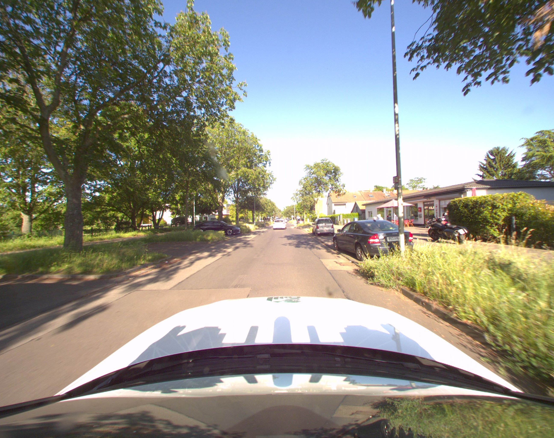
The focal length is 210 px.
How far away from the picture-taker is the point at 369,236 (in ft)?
22.8

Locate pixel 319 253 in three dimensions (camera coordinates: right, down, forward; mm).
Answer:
(1726, 1571, 9279)

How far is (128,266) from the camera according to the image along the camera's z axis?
271 inches

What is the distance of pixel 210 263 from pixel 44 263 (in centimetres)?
504

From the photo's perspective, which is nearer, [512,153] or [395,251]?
[395,251]

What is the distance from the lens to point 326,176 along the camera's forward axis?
2521cm

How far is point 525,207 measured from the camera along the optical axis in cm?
1435

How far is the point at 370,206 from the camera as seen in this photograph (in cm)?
3508

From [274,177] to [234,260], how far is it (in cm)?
2614

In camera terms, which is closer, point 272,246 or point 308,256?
point 308,256

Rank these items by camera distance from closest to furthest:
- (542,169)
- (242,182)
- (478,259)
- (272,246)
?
(478,259), (272,246), (242,182), (542,169)

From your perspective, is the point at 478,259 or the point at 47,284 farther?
the point at 47,284

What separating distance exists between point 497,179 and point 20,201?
2679 inches

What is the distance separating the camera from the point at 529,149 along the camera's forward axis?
117ft

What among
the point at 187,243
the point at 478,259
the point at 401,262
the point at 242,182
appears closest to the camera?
the point at 478,259

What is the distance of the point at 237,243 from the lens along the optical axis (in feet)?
44.6

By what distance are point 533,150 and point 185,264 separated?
5463 centimetres

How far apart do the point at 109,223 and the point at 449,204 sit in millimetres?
26918

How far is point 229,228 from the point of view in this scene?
21.1 meters

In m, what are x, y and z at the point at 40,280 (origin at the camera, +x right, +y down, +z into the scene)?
(-6.78, 1.74, 5.83)

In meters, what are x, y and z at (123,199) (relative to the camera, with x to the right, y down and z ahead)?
(-16.93, -1.90, 22.28)

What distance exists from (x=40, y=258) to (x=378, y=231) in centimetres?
1132

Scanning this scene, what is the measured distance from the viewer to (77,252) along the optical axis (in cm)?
728
